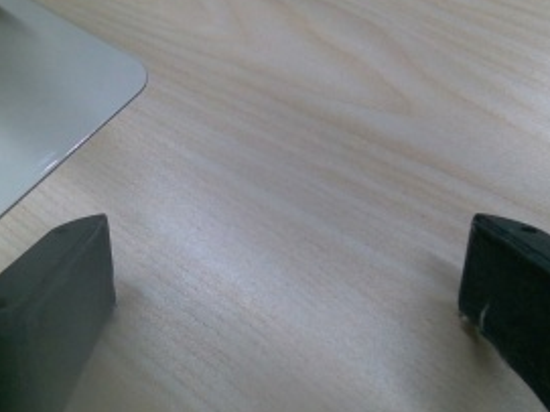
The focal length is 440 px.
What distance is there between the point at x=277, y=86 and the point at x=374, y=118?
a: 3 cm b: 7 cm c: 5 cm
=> a: 3 cm
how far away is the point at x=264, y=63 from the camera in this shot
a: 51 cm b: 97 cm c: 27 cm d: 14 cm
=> d: 14 cm
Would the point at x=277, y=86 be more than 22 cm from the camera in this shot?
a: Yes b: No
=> b: No
